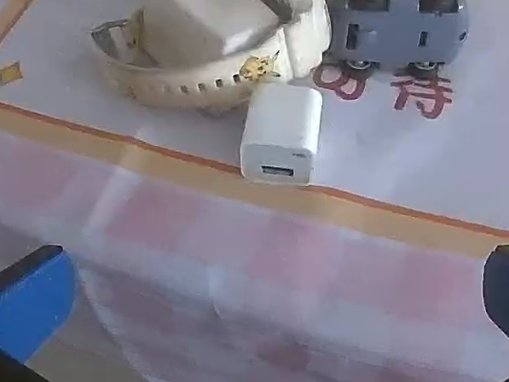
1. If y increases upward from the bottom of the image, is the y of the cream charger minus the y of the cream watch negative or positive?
positive
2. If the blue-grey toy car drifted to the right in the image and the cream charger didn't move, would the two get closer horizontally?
no
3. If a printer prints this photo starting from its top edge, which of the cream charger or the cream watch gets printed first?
the cream charger
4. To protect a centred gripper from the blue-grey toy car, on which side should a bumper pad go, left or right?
right
